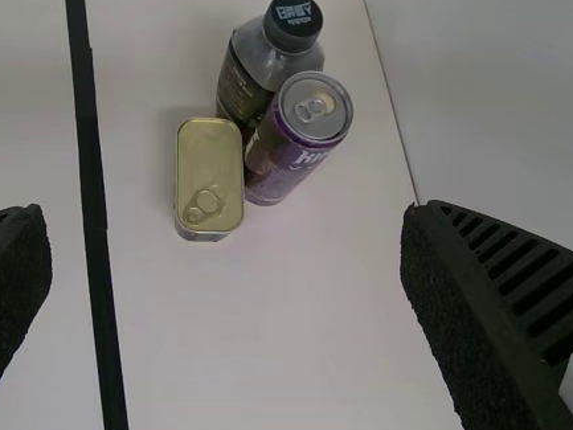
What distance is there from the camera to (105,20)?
0.489m

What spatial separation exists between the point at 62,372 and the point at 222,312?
13.4 centimetres

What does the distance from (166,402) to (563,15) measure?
1.341ft

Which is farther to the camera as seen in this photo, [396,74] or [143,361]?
[396,74]

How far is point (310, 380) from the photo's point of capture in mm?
456

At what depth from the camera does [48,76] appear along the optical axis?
18.08 inches

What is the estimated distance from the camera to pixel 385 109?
0.553 m

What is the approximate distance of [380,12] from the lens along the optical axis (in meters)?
0.559

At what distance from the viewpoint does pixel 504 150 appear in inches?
16.61

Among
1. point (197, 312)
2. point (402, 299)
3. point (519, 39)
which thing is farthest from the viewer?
point (402, 299)

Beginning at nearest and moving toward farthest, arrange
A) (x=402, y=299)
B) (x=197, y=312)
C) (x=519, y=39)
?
(x=519, y=39)
(x=197, y=312)
(x=402, y=299)

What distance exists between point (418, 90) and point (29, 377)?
1.406 ft

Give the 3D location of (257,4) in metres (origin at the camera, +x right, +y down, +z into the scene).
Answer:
(-0.031, -0.225, 0.543)

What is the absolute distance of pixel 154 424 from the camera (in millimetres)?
412

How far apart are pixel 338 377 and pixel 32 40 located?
0.414m

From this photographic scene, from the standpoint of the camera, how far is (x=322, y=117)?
0.352 metres

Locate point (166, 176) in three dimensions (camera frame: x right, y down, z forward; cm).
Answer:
(-10.9, -3.5, 46.7)

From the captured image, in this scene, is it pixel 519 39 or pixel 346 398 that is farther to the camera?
pixel 346 398

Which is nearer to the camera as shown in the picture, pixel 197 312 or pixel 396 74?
pixel 197 312

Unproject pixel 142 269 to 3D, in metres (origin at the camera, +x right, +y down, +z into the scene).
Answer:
(-0.123, 0.046, 0.440)

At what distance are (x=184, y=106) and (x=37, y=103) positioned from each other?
0.132 meters

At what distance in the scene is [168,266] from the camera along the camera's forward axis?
44.7 cm

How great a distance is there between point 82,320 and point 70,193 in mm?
108
